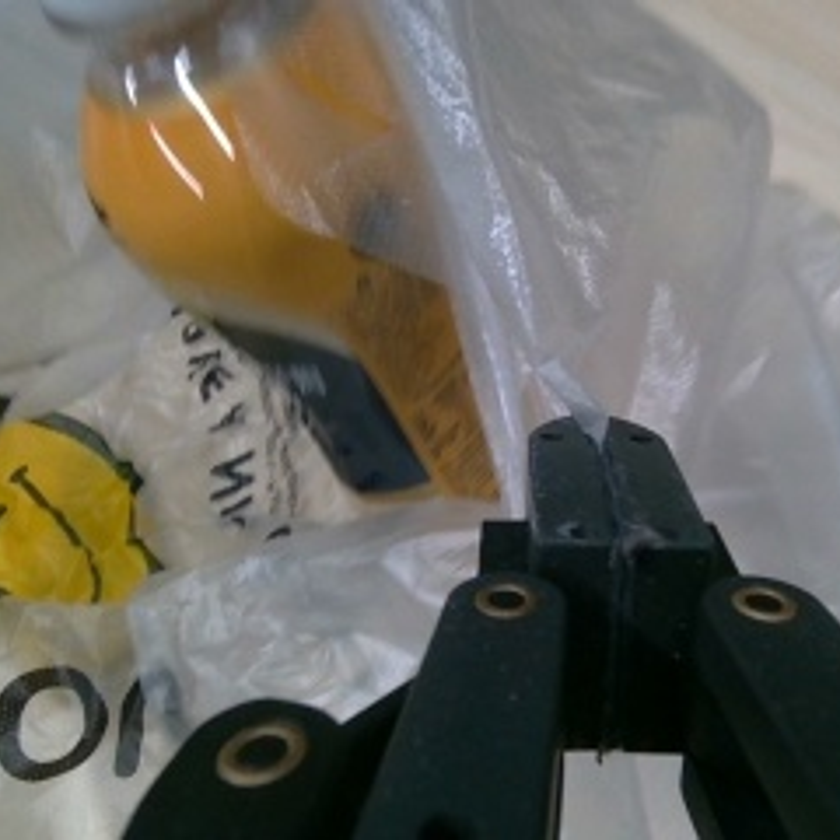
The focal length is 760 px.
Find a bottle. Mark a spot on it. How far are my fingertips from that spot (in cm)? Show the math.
Where the fingertips would meet: pixel (572, 478), depth: about 11.2 cm
Bottle: pixel (250, 148), depth: about 9.6 cm
Ahead = object depth - fingertip depth = 9.6 - 11.2 = -1.6 cm
Right of the fingertips: about -4.2 cm
Down from the fingertips: about -4.3 cm
Distance = sqrt(ahead^2 + right^2 + down^2) = sqrt((-1.6)^2 + (-4.2)^2 + (-4.3)^2) = 6.2 cm
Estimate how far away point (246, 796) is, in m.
0.052
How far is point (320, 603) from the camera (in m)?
0.199
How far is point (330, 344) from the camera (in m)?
0.126
